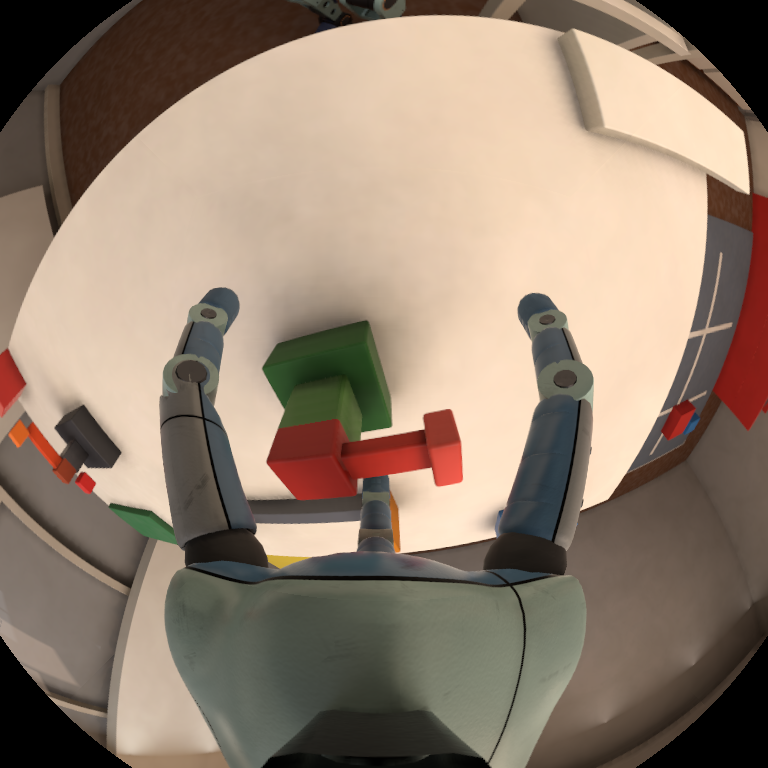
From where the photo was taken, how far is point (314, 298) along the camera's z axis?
17.1 cm

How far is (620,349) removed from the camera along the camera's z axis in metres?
0.192

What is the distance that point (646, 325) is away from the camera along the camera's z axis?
175mm

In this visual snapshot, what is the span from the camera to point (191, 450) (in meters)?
0.051

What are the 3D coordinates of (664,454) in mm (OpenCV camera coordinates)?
(2707, 680, 1618)

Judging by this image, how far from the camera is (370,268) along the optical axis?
160 mm

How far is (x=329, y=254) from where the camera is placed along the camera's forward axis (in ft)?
0.506

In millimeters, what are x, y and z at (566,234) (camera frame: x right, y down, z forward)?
(124, -101, 140)

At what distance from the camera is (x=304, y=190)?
12.9 cm

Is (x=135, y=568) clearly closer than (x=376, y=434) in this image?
No

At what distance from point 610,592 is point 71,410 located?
10.751 ft

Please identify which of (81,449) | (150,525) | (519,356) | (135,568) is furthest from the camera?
(135,568)

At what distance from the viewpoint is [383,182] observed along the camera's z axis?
0.422ft

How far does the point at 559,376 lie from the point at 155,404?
0.335 m

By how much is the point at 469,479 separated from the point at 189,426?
0.297 m

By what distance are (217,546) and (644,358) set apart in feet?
1.136

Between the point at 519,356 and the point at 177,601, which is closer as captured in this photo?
the point at 177,601

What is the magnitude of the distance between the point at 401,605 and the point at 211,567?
36 mm

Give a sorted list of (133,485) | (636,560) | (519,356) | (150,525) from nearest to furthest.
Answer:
1. (519,356)
2. (133,485)
3. (150,525)
4. (636,560)

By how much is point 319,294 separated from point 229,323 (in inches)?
3.15

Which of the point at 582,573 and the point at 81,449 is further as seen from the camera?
the point at 582,573

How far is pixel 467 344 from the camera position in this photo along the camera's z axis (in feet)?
0.631

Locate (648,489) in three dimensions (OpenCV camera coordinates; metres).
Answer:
(2.919, 1.164, 1.890)
